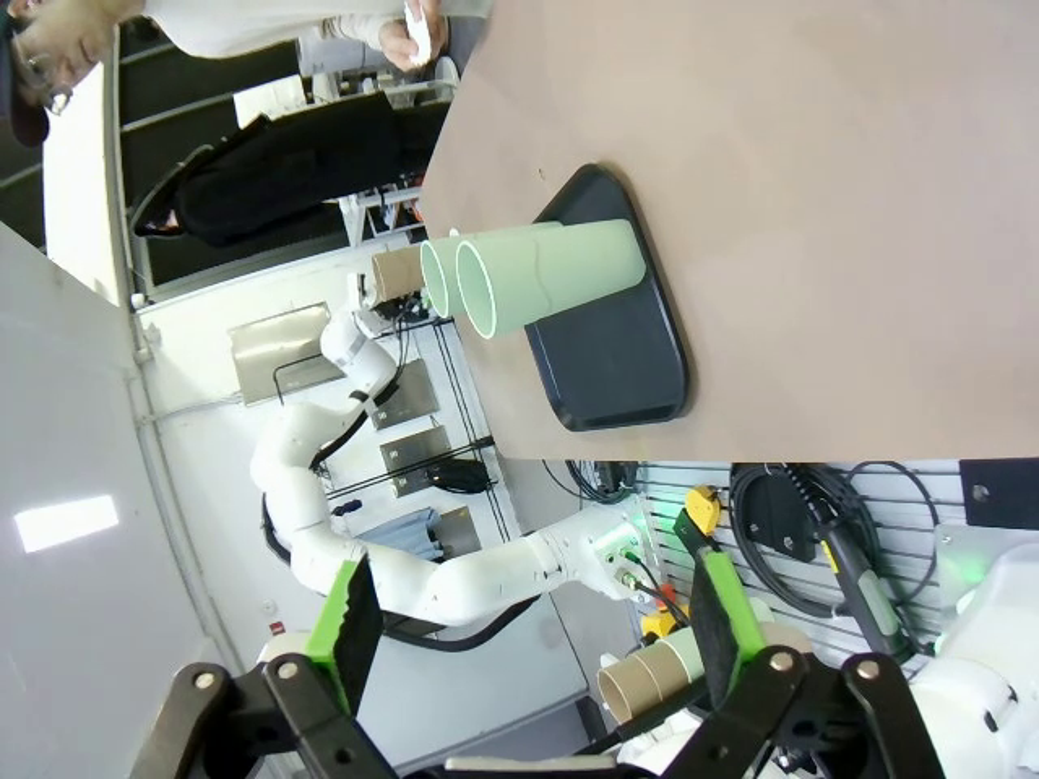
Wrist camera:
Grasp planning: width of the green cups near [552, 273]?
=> Around 7.2 cm across.
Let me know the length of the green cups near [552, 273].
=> close to 17.0 cm
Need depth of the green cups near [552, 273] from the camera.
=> Somewhere near 48.6 cm.
